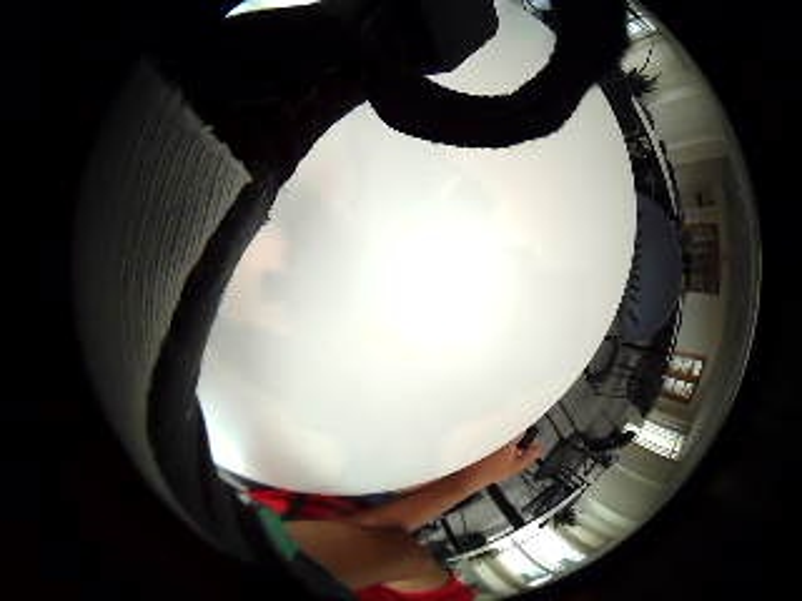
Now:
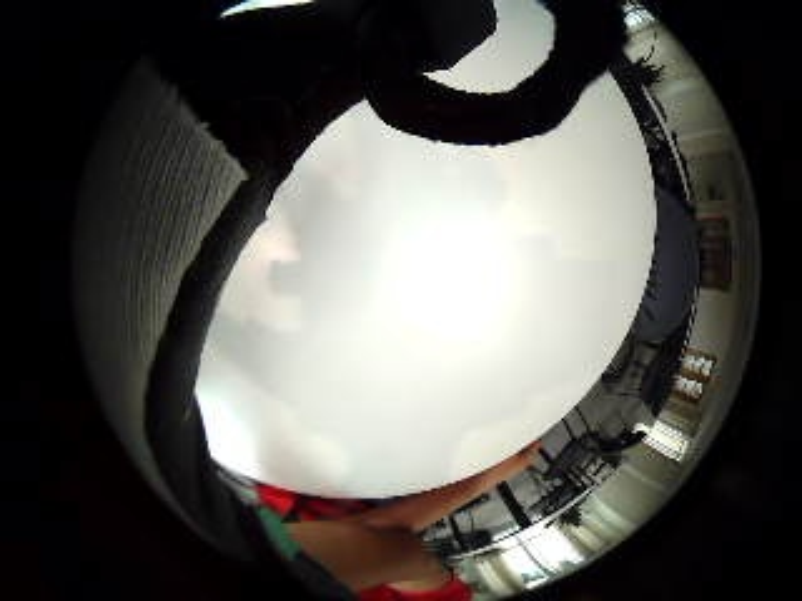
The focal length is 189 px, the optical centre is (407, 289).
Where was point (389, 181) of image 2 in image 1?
[382, 190]
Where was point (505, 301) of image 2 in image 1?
[489, 305]
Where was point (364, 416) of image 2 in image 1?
[356, 415]
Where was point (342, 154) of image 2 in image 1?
[336, 161]
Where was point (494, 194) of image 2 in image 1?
[481, 204]
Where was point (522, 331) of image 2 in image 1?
[506, 333]
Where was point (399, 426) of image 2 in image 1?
[390, 425]
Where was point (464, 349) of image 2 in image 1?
[451, 350]
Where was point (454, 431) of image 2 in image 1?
[443, 429]
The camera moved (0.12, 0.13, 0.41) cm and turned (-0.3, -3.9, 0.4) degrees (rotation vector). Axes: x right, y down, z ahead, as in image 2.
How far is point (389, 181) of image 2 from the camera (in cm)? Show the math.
Match in image 1: (382, 190)
Lens distortion: too large to triangulate
Estimated depth ~ 6.6 cm
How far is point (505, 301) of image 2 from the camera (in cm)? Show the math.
Match in image 1: (489, 305)
Lens distortion: small
With the camera's turn undone = (489, 305) rotated by (0.3, 3.9, -0.4) degrees = (505, 304)
Parallax in y = 304 - 301 = 3 px, too small to triangulate
Estimated depth ~ 7.6 cm
